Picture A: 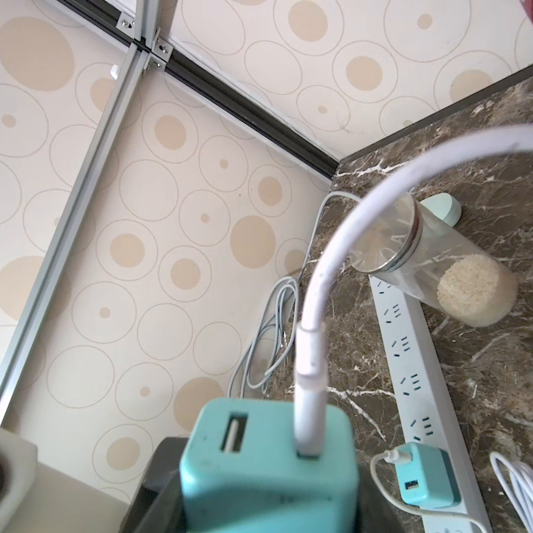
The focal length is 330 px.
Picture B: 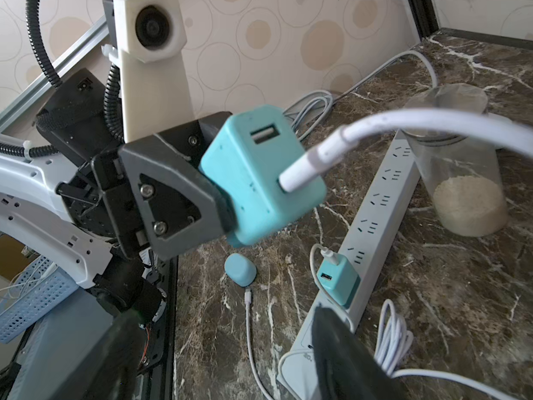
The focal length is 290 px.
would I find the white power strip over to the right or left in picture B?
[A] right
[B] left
A
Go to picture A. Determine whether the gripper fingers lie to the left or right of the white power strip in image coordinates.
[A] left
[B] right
A
